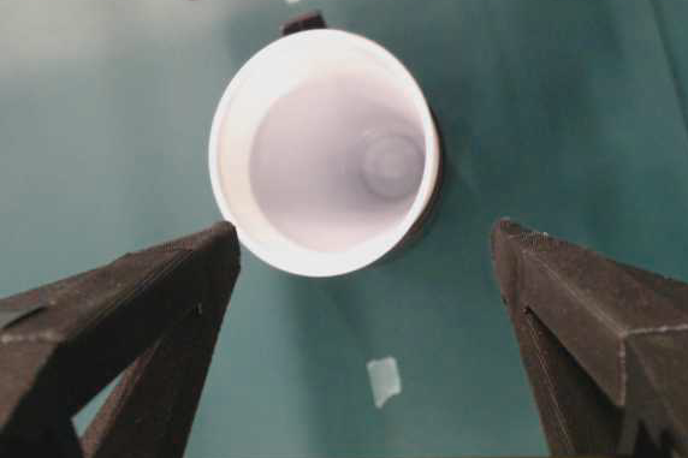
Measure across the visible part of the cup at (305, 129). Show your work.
Real size ≈ 8.1 cm
Edge pixels: (252, 55), (391, 250)
Size in the image = sqrt((391 - 252)^2 + (250 - 55)^2) = 239 px
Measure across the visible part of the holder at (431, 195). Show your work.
Real size ≈ 8.1 cm
Edge pixels: (250, 57), (393, 249)
Size in the image = sqrt((393 - 250)^2 + (249 - 57)^2) = 239 px
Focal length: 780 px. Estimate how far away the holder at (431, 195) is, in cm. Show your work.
Depth = focal length * real size / size in the image = 780 * 8.1 / 239 = 26.4 cm
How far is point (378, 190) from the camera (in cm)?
32.9
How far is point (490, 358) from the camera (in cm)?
33.0
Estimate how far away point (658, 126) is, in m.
0.335
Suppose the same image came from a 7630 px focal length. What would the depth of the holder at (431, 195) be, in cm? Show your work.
Depth = focal length * real size / size in the image = 7630 * 8.1 / 239 = 258.6 cm
